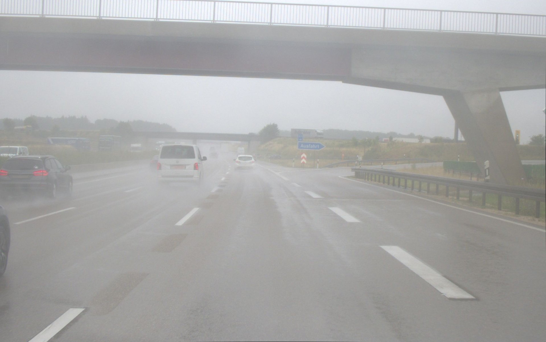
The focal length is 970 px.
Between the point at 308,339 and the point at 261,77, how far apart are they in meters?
39.3

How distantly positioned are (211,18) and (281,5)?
309cm

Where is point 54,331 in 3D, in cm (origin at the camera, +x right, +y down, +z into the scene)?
(-187, 141, 841)

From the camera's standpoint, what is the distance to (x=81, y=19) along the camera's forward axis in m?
42.2

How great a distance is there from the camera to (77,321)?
29.2 ft

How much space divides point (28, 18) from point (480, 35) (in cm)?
1961

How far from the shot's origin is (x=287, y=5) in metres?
42.0

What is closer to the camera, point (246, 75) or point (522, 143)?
point (522, 143)

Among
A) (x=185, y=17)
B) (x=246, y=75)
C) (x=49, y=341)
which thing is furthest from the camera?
(x=246, y=75)

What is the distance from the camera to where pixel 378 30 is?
139 ft

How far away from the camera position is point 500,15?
42.5 metres

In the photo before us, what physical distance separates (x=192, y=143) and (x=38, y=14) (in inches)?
350

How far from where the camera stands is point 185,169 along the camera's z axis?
134 ft

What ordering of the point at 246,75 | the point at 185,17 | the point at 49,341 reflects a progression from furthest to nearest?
the point at 246,75 > the point at 185,17 > the point at 49,341

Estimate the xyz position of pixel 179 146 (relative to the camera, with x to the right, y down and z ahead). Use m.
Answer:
(-3.81, -0.88, 40.49)

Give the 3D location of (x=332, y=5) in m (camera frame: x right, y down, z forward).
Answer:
(2.65, -6.97, 42.38)

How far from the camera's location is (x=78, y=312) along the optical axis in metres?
9.49

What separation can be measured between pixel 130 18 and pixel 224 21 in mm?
4080

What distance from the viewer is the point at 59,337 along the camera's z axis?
8.14 m

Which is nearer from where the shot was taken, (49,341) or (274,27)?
(49,341)

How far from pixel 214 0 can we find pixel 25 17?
821cm

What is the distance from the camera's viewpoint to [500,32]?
4256 centimetres
